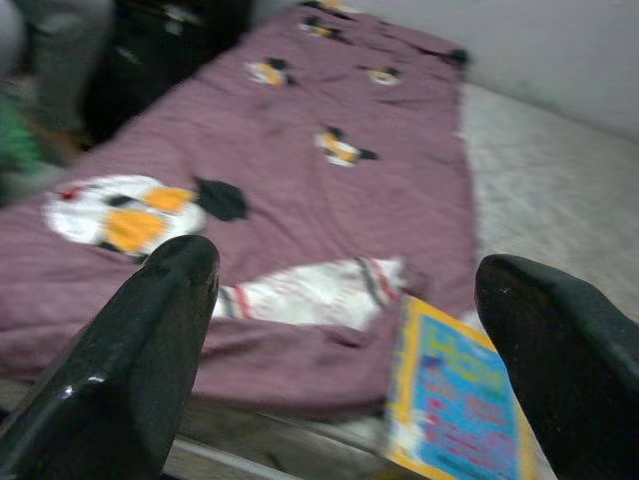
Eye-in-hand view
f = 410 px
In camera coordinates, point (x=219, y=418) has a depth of 406 millimetres.
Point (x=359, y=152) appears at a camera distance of 822 millimetres.
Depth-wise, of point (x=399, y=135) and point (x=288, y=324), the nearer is point (x=288, y=324).
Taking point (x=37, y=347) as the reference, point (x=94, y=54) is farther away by 584 millimetres.
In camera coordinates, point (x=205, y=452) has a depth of 424 millimetres.
